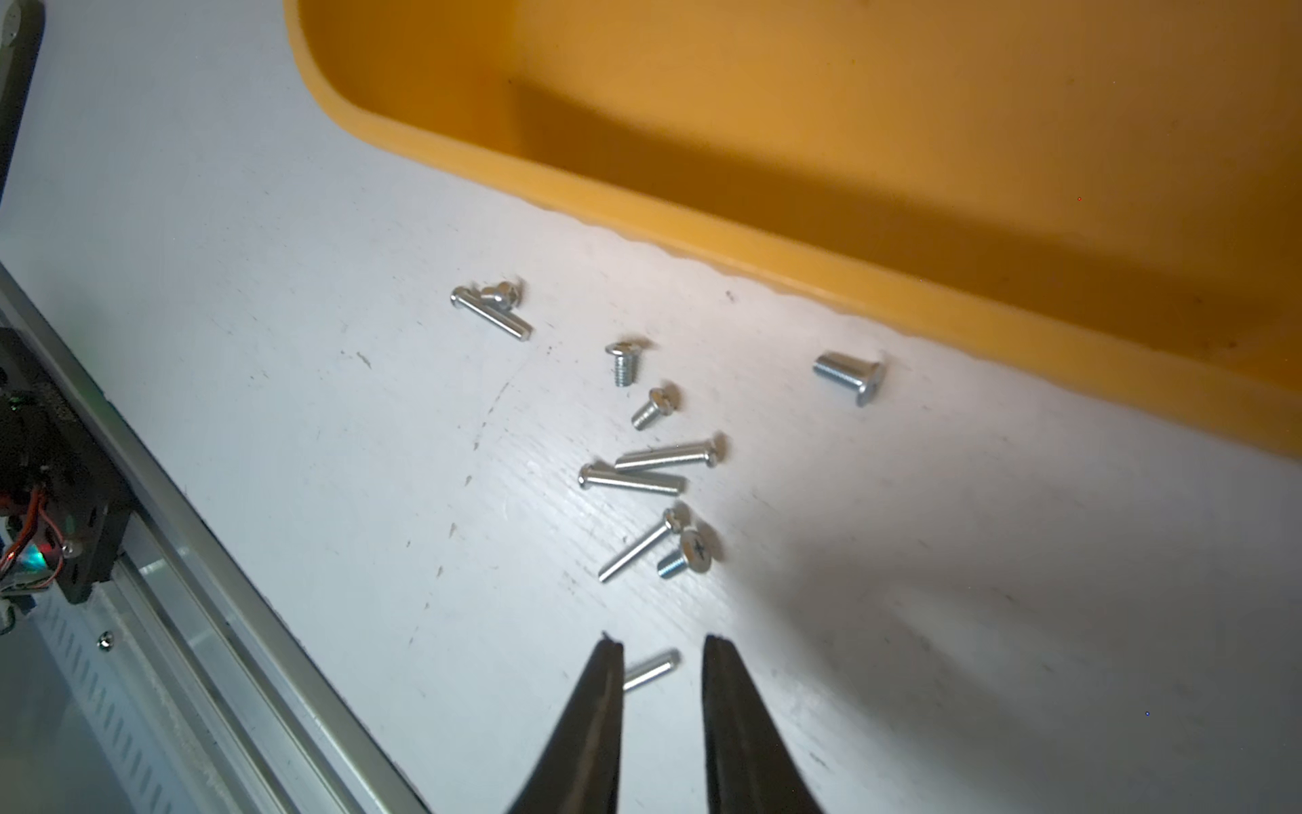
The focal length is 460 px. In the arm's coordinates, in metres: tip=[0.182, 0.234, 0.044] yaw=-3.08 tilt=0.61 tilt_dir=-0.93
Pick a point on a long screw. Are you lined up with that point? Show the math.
Long screw: pixel (671, 527)
Going straight down, the gripper lands at: (704, 597)
Gap right in the picture: about -0.009 m
Gap up in the picture: about 0.019 m
Picture right, in the arm's axes = (cos(yaw), sin(yaw)) = (cos(-3.08), sin(-3.08)) = (-0.998, -0.062)
Picture up, in the arm's axes = (-sin(yaw), cos(yaw)) = (0.062, -0.998)
Move = gap right * picture right + gap up * picture up = -0.009 * (-0.998, -0.062) + 0.019 * (0.062, -0.998) = (0.010, -0.018) m
Target = tip + move = (0.182, 0.234) + (0.010, -0.018) = (0.192, 0.216) m
Length of the move = sqrt(0.010^2 + (-0.018)^2) = 0.021 m
Lined up (within 0.02 m)? 0.021 >= 0.02, so no
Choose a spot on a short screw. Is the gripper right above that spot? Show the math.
Short screw: pixel (658, 408)
Going straight down, the gripper lands at: (704, 597)
Gap right in the picture: about -0.013 m
Gap up in the picture: about 0.051 m
Picture right, in the arm's axes = (cos(yaw), sin(yaw)) = (cos(-3.08), sin(-3.08)) = (-0.998, -0.062)
Picture up, in the arm's axes = (-sin(yaw), cos(yaw)) = (0.062, -0.998)
Move = gap right * picture right + gap up * picture up = -0.013 * (-0.998, -0.062) + 0.051 * (0.062, -0.998) = (0.016, -0.050) m
Target = tip + move = (0.182, 0.234) + (0.016, -0.050) = (0.198, 0.184) m
Length of the move = sqrt(0.016^2 + (-0.050)^2) = 0.052 m
Lined up (within 0.02 m)? 0.052 >= 0.02, so no
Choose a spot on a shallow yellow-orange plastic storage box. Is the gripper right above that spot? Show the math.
Shallow yellow-orange plastic storage box: pixel (1019, 176)
Going straight down, the gripper lands at: (704, 597)
Gap right in the picture: about 0.076 m
Gap up in the picture: about 0.100 m
Picture right, in the arm's axes = (cos(yaw), sin(yaw)) = (cos(-3.08), sin(-3.08)) = (-0.998, -0.062)
Picture up, in the arm's axes = (-sin(yaw), cos(yaw)) = (0.062, -0.998)
Move = gap right * picture right + gap up * picture up = 0.076 * (-0.998, -0.062) + 0.100 * (0.062, -0.998) = (-0.070, -0.105) m
Target = tip + move = (0.182, 0.234) + (-0.070, -0.105) = (0.112, 0.129) m
Length of the move = sqrt((-0.070)^2 + (-0.105)^2) = 0.126 m
Lined up (within 0.02 m)? 0.126 >= 0.02, so no
